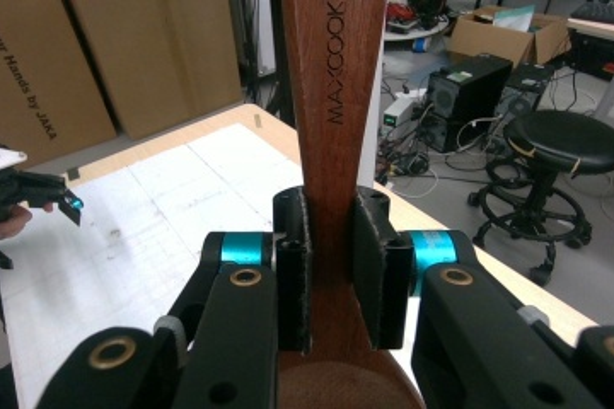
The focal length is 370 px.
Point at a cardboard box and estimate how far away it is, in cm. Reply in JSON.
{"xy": [161, 41], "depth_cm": 190.5}
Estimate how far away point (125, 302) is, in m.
0.500
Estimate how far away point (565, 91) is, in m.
2.326
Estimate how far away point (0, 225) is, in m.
0.480
